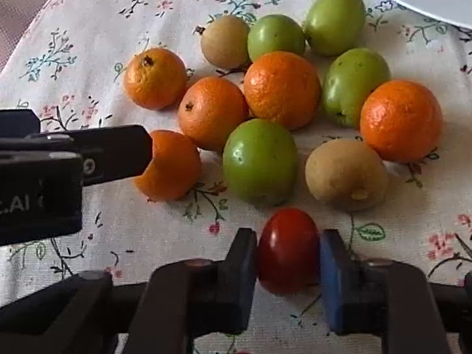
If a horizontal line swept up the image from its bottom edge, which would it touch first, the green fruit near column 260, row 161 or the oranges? the green fruit
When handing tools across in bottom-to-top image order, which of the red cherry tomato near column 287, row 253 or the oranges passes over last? the oranges
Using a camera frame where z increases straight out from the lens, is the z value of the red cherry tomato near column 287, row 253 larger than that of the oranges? no
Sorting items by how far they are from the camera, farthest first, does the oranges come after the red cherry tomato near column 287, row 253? no
